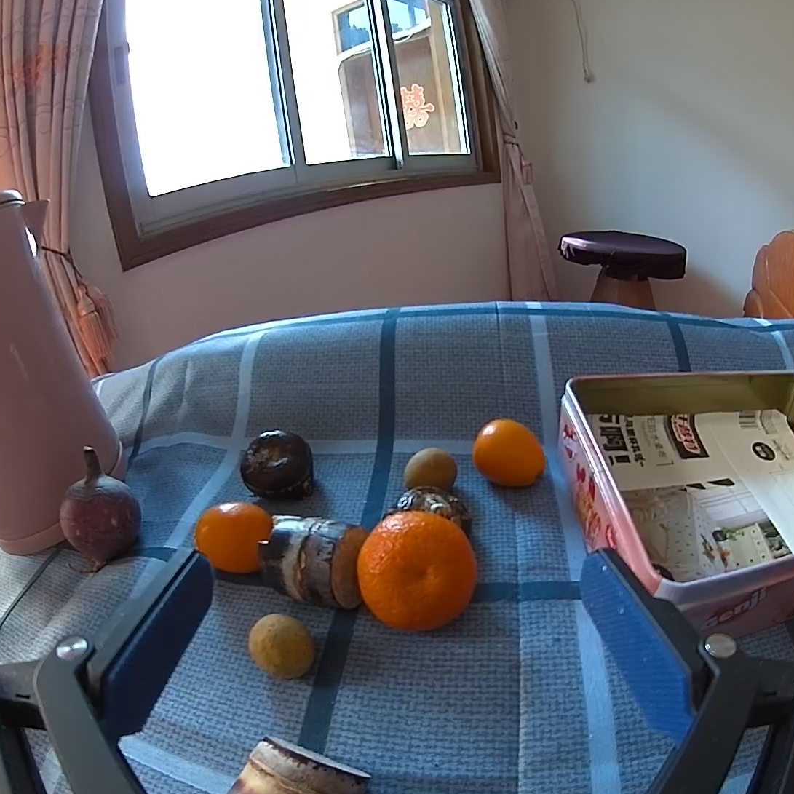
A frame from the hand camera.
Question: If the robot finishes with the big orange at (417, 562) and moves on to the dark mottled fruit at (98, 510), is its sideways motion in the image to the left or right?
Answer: left

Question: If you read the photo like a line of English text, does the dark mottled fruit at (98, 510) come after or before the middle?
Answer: before

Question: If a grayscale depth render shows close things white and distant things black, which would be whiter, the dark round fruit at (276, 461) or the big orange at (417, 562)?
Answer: the big orange

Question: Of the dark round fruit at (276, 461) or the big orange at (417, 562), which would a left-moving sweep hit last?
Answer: the dark round fruit

